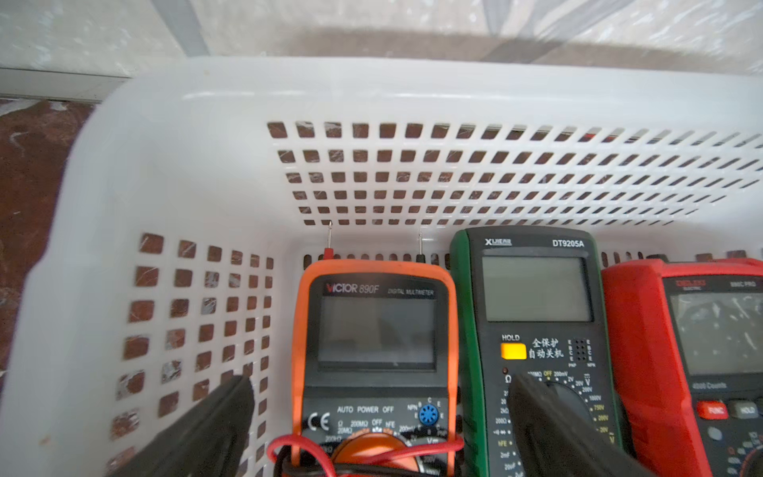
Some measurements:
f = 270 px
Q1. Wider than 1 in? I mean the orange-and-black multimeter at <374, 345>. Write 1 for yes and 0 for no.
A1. 1

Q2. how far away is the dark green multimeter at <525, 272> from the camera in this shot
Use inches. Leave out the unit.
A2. 6.2

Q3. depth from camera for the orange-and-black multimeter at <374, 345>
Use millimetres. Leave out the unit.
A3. 125

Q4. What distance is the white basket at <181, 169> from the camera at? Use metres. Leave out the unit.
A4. 0.093

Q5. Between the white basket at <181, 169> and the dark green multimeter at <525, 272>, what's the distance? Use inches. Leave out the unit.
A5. 6.8

